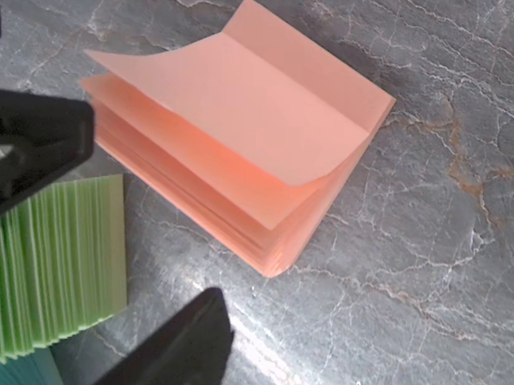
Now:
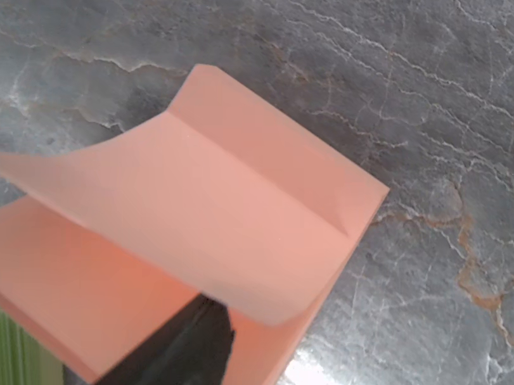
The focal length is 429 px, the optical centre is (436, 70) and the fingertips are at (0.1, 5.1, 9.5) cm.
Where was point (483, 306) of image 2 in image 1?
[469, 191]
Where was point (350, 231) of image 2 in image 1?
[366, 125]
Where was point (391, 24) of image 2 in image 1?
out of view
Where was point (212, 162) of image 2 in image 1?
[257, 70]
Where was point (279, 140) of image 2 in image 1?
[310, 57]
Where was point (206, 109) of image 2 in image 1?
[252, 32]
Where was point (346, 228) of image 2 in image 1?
[362, 123]
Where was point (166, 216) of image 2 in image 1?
[223, 103]
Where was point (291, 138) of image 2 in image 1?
[319, 57]
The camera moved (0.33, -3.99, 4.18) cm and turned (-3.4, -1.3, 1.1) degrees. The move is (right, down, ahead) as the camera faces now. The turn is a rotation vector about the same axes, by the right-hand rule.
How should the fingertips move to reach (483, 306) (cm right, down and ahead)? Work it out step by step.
Match in image 1: (469, 191)
Lens distortion: small
With the camera's turn undone = (469, 191) rotated by (3.4, 1.3, -1.1) degrees = (480, 163)
Disparity in y = 163 - 306 = -143 px
Pixels from centre = 163 - 70 = 93 px
Depth = (focal length * move down - pixels from centre * move ahead) / disparity = (429 * (-3.99) - 93 * 4.18) / (-143) = (-1711.71 - 388.74) / (-143) = -2100.45 / (-143) = 14.7 cm
Right of the camera: about 1.6 cm
Down from the camera: about 7.5 cm
From the fingertips = (right, down, depth) - fingertips = (1.6, 7.5, 14.7) - (0.1, 5.1, 9.5) = (1.5, 2.4, 5.2) cm
Is that point where the fingertips would close? no
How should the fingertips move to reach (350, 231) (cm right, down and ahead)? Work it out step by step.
Match in image 1: (366, 125)
Lens distortion: small
With the camera's turn undone = (366, 125) rotated by (3.4, 1.3, -1.1) degrees = (377, 100)
Disparity in y = 100 - 231 = -131 px
Pixels from centre = 100 - 70 = 30 px
Depth = (focal length * move down - pixels from centre * move ahead) / disparity = (429 * (-3.99) - 30 * 4.18) / (-131) = (-1711.71 - 125.4) / (-131) = -1837.11 / (-131) = 14.0 cm
Right of the camera: about -2.8 cm
Down from the camera: about 4.9 cm
From the fingertips = (right, down, depth) - fingertips = (-2.8, 4.9, 14.0) - (0.1, 5.1, 9.5) = (-2.9, -0.2, 4.5) cm
Is that point where the fingertips would close? no
